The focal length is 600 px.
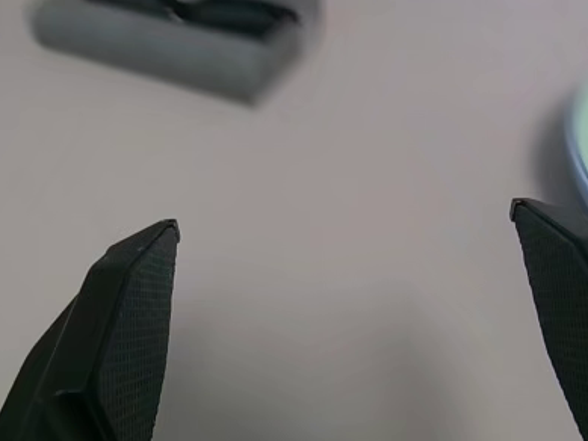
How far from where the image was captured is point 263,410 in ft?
0.64

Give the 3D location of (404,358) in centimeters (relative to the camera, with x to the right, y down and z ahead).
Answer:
(3.8, 4.8, 20.6)

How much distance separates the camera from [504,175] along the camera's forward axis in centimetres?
27.2

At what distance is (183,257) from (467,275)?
113mm

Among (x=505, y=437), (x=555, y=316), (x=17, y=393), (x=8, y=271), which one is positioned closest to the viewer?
(x=17, y=393)

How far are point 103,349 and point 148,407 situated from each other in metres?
0.02

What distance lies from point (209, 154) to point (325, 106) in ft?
0.23

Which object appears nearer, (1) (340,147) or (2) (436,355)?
(2) (436,355)

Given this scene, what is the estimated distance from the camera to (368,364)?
0.20 m

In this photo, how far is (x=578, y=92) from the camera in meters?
0.32

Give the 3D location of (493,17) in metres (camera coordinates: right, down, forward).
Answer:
(0.131, -0.134, 0.383)

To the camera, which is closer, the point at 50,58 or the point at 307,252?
the point at 307,252

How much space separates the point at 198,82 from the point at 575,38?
233 mm

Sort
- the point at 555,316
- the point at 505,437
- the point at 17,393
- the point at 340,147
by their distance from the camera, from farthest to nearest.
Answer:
the point at 340,147 → the point at 505,437 → the point at 555,316 → the point at 17,393

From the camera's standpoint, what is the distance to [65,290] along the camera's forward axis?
23.1 cm

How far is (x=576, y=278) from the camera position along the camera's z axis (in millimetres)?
98

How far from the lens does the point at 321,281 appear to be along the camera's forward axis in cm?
23.1

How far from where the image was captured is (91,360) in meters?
0.08

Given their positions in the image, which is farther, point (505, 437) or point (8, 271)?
point (8, 271)

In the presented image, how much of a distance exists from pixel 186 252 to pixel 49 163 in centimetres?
9.4

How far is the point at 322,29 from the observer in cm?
37.4

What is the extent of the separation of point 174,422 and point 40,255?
0.318ft

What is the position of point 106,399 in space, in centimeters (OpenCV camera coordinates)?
(-2.6, 2.5, 8.4)
